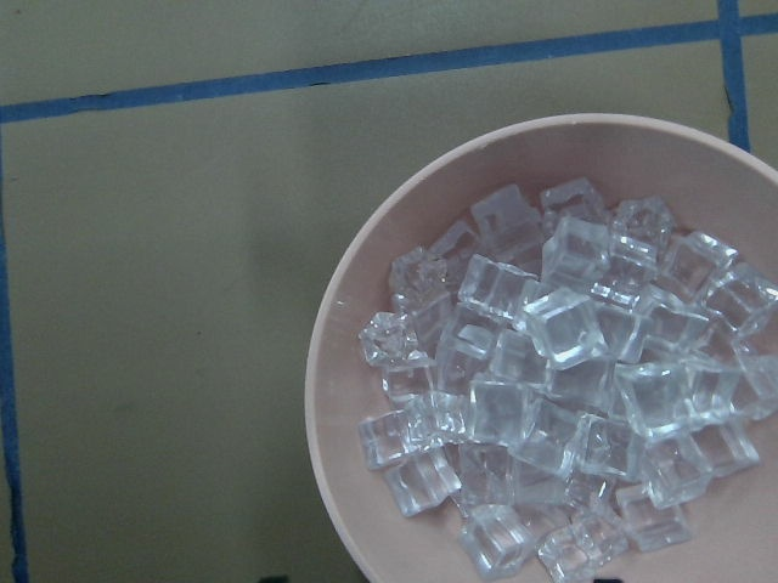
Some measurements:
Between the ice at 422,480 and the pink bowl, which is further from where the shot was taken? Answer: the ice
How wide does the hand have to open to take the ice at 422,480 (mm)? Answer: 27 mm
